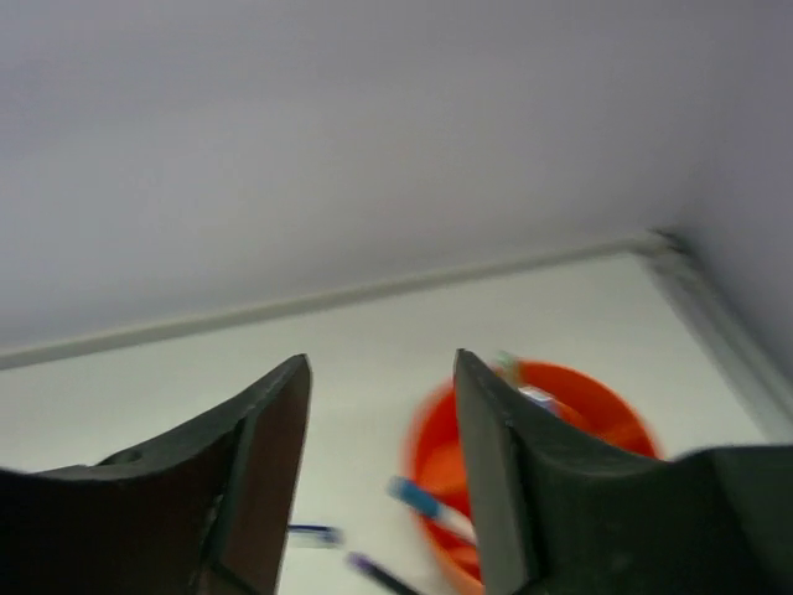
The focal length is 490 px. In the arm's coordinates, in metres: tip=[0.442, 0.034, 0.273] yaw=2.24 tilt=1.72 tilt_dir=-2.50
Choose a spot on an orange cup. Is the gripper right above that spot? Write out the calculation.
Orange cup: pixel (604, 420)
Where the gripper would land: (423, 509)
Offset right in the picture ≈ 0.108 m
Offset up in the picture ≈ 0.078 m
Picture right, in the arm's axes = (cos(yaw), sin(yaw)) = (cos(2.24), sin(2.24)) = (-0.620, 0.784)
Picture up, in the arm's axes = (-sin(yaw), cos(yaw)) = (-0.784, -0.620)
Move = offset right * picture right + offset up * picture up = 0.108 * (-0.620, 0.784) + 0.078 * (-0.784, -0.620) = (-0.128, 0.036) m
Target = tip + move = (0.442, 0.034) + (-0.128, 0.036) = (0.314, 0.070) m
Distance to move = sqrt((-0.128)^2 + 0.036^2) = 0.133 m
Lined up (within 0.02 m)? 0.133 >= 0.02, so no
